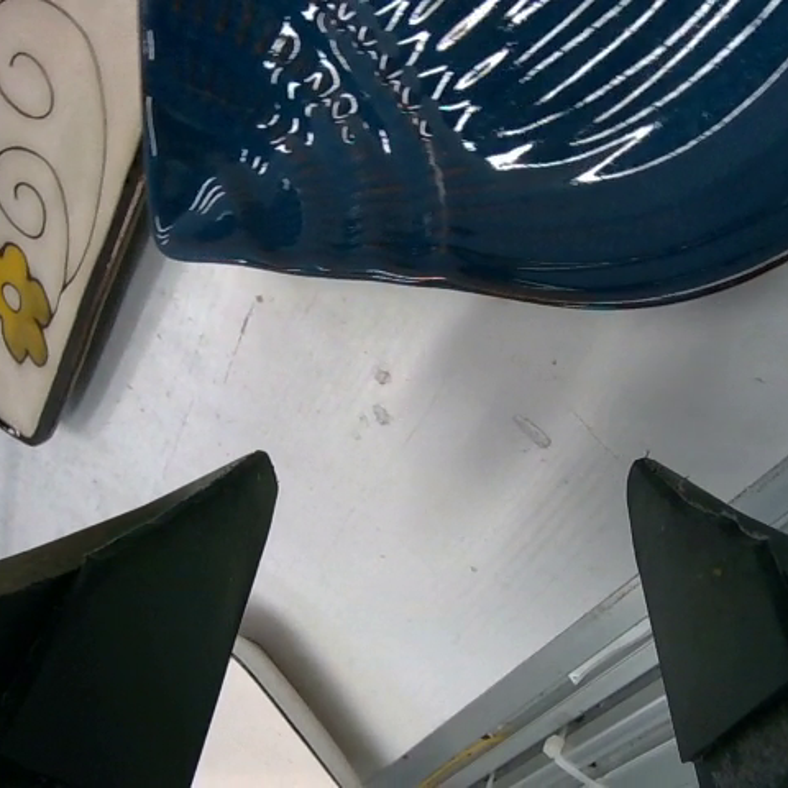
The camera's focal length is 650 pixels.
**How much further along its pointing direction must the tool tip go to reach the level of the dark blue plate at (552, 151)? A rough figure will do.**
53 mm

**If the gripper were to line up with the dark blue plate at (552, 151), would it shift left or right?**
right

